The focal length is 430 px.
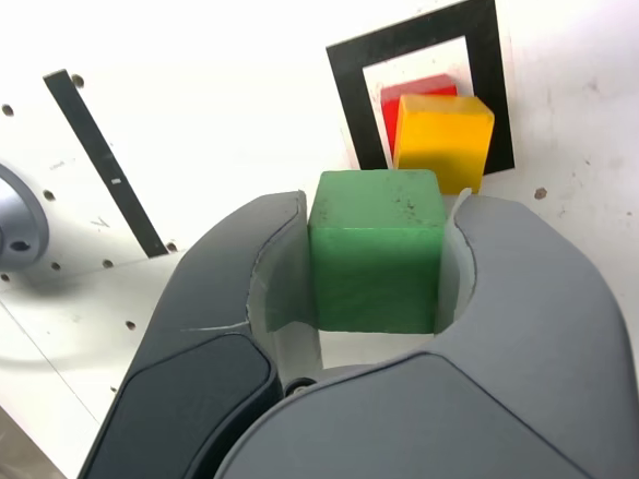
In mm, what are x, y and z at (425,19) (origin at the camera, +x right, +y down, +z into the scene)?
(61, -126, 242)

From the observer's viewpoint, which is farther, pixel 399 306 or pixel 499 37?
pixel 499 37

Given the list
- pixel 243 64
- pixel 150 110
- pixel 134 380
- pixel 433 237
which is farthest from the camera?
pixel 150 110

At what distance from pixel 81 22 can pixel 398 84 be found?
204mm

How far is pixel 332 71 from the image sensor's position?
0.262 meters

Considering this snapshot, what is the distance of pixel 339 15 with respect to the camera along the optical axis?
0.808ft

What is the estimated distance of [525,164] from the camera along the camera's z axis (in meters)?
0.275

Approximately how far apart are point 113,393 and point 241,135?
326mm

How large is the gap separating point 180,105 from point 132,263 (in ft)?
0.480

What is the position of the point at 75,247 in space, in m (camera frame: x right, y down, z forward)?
(-0.205, 0.006, 0.355)

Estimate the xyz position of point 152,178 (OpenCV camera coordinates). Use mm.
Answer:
(-124, -45, 314)

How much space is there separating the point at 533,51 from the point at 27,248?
39.2 cm

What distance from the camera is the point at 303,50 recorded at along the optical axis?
258mm

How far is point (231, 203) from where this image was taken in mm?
317

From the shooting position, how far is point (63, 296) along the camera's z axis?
1.263 feet

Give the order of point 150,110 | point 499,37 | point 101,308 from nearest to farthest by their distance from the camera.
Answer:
point 499,37, point 150,110, point 101,308

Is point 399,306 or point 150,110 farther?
point 150,110

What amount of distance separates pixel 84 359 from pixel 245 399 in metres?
0.437

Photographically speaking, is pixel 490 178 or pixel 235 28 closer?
pixel 235 28

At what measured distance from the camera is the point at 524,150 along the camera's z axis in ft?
0.889

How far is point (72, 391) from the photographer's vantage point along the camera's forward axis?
45.3 cm

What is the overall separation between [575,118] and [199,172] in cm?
24.9

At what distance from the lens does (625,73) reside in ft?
0.797
